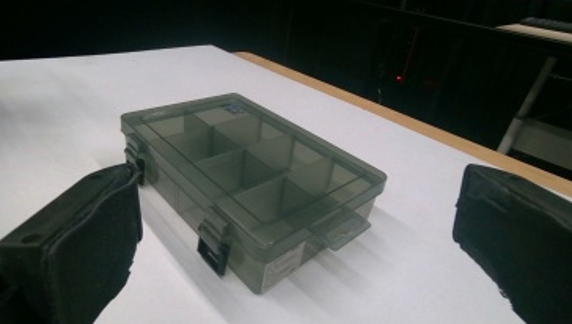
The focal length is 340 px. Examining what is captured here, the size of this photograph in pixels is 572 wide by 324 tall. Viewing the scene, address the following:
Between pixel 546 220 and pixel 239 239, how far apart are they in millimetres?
157

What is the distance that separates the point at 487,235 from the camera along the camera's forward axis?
0.084m

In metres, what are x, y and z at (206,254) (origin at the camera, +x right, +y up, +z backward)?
(-0.053, -0.061, -0.224)

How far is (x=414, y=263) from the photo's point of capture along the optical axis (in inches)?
10.35

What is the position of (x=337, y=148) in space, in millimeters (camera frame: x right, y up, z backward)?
(44, 12, -305)

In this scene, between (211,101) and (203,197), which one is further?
(211,101)

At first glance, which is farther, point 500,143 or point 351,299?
point 500,143

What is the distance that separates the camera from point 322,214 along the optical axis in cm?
22.4

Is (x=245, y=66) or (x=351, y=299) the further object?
(x=245, y=66)

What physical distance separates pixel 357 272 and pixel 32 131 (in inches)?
13.50

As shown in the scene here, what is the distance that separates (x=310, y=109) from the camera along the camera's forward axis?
0.499 m

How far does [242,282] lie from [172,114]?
0.185 m

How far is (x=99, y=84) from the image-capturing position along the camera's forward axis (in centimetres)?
46.6

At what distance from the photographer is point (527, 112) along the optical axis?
4.806 ft

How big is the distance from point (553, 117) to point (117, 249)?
1892 millimetres

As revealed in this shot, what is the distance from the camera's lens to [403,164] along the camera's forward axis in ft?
1.293

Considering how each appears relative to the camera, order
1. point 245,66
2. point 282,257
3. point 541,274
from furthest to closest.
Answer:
point 245,66
point 282,257
point 541,274

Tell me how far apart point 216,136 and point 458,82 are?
171.4cm

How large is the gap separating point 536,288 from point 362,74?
61.53 inches

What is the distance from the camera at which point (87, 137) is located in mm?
341

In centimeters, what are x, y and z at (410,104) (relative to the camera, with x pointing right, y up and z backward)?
(72.3, 33.6, -202.4)

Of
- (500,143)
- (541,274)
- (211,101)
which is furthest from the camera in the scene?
(500,143)

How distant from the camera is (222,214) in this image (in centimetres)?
20.9
